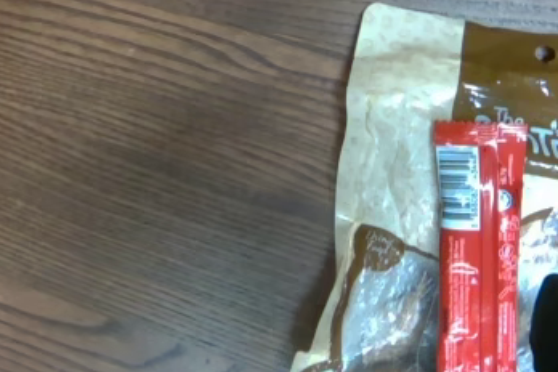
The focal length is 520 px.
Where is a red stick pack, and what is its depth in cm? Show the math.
Pixel: (480, 149)
Edge pixels: (441, 264), (517, 264)
Size in the image = 517 - 441 = 76 px
Physical size ≈ 2.9 cm
Distance = focal length · physical size / size in the image = 520 · 2.9 / 76 = 19.8 cm
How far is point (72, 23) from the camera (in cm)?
26.4
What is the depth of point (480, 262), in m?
0.203
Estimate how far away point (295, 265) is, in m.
0.254
